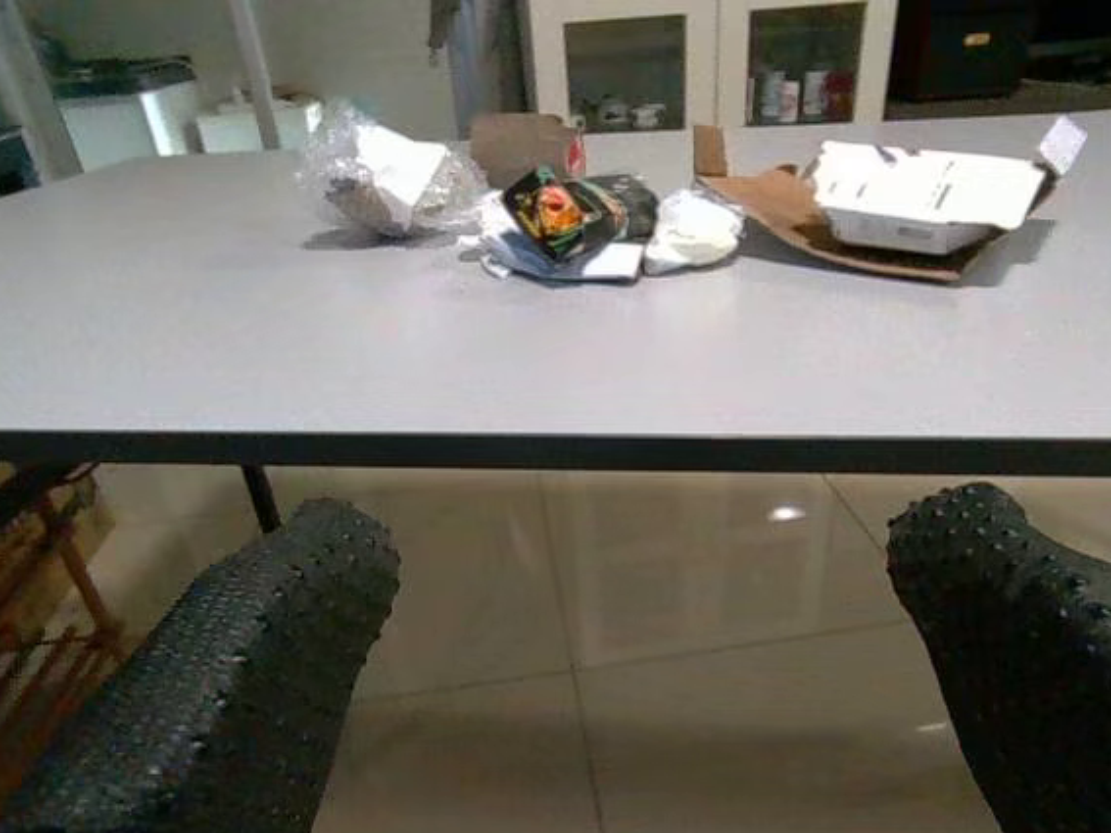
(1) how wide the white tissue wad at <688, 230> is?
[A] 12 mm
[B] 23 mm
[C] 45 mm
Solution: C
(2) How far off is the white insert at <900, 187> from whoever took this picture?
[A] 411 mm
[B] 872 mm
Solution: A
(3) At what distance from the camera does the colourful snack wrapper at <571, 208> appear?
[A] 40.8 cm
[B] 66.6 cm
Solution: A
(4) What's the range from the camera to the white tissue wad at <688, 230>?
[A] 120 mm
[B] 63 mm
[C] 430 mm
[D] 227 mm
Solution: C
